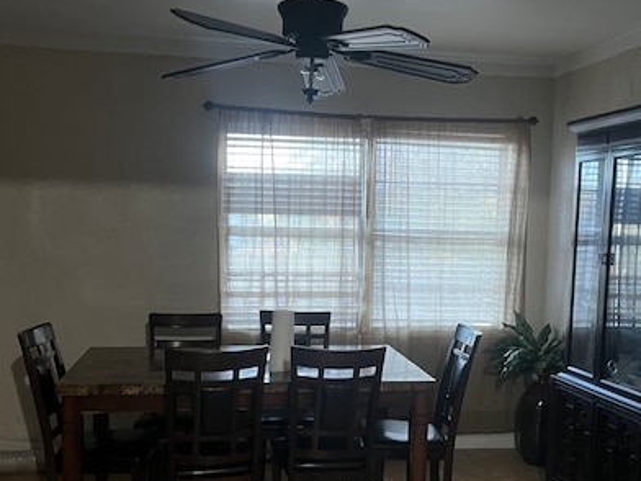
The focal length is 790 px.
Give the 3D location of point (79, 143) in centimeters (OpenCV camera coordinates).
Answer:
(-139, -56, 465)

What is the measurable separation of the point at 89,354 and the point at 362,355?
157 cm

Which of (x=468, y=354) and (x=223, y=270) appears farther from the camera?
(x=223, y=270)

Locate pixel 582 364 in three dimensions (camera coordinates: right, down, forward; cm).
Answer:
(131, 61, 383)

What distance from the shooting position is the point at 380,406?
3.53 m

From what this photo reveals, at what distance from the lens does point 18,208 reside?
4.61 m

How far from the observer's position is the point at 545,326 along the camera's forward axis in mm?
5057

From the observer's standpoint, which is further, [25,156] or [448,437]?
[25,156]

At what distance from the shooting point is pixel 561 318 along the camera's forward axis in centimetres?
488

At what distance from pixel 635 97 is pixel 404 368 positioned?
76.3 inches

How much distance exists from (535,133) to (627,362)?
78.3 inches

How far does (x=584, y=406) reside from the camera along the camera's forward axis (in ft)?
12.3

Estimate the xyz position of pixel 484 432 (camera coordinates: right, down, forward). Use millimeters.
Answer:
(1093, 1276, 5115)

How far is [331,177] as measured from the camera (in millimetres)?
4831

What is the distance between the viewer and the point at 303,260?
482 cm

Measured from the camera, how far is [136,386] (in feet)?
10.7

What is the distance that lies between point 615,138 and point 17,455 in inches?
143

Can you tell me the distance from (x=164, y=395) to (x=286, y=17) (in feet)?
5.18

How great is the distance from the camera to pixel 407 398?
3.46 m

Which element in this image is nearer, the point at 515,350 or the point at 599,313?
the point at 599,313

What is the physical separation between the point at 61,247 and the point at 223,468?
2.01 metres
